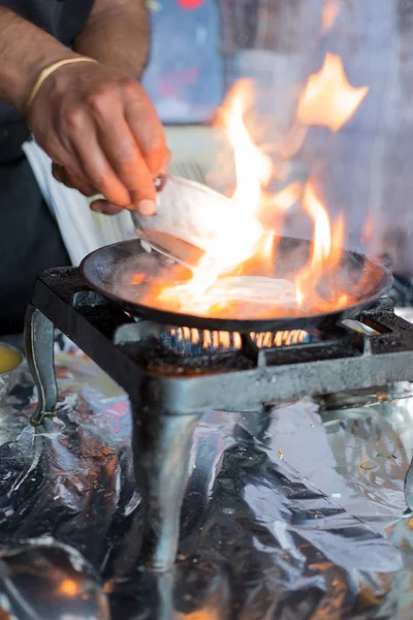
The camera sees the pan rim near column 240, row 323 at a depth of 82 cm.
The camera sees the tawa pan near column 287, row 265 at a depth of 101 cm.
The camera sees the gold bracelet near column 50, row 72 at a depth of 94 cm.
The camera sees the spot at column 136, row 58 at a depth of 130 cm.
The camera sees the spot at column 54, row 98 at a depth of 92 cm.
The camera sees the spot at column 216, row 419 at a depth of 108 cm.
